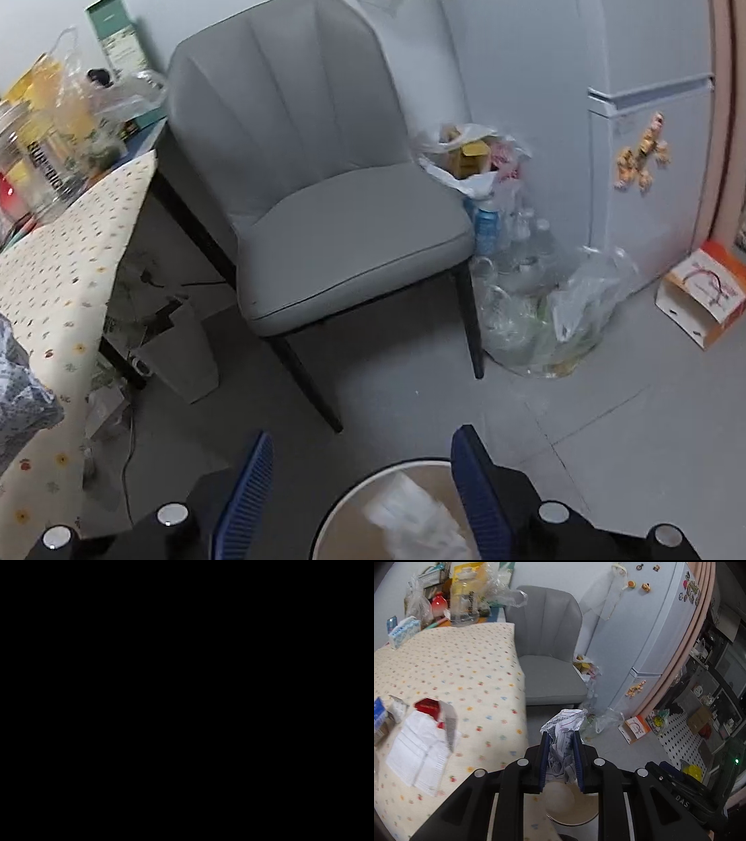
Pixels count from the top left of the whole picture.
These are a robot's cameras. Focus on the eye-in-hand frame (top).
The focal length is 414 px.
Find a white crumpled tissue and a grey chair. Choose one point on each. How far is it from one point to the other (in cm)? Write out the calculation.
White crumpled tissue: at (422, 530), depth ≈ 38.8 cm
Grey chair: at (318, 163), depth ≈ 90.4 cm
Difference in the image plane ≈ 61.1 cm
Depth difference = 90.4 − 38.8 = 51.6 cm
Total distance = √(difference in the image plane² + depth difference²) = √(61.1² + 51.6²) = 80.0 cm
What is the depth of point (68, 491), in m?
0.18
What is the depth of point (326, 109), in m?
0.82
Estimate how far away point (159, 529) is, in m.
0.07
